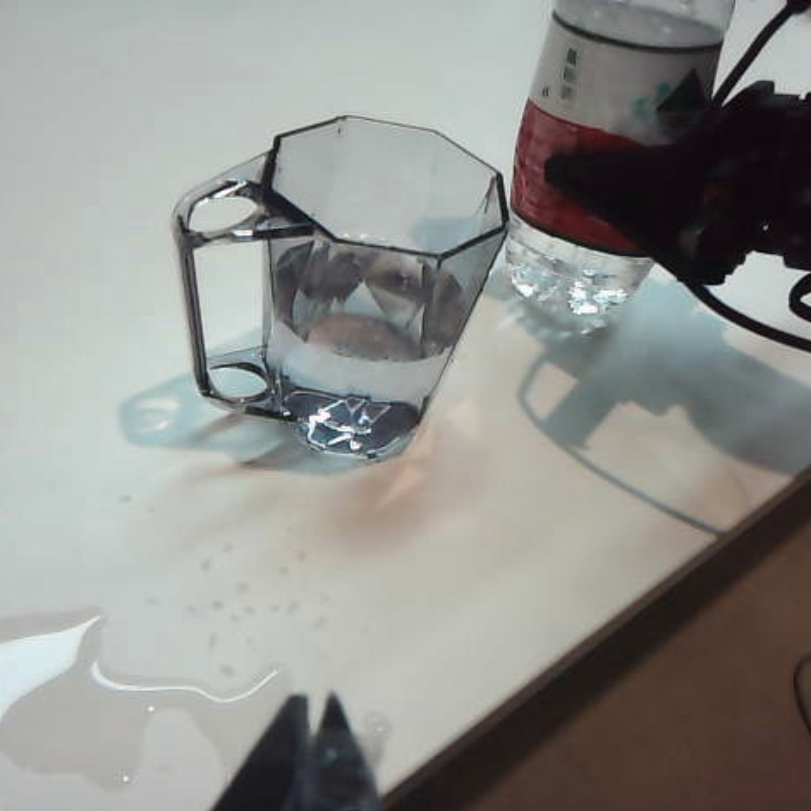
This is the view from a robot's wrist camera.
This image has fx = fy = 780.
Prompt: Is the puddle at (57, 686) to the gripper's left or to its right?
Response: Left.

Prompt: The puddle at (57, 686) — depth? I need it in inches.
Response: 9.0 inches.

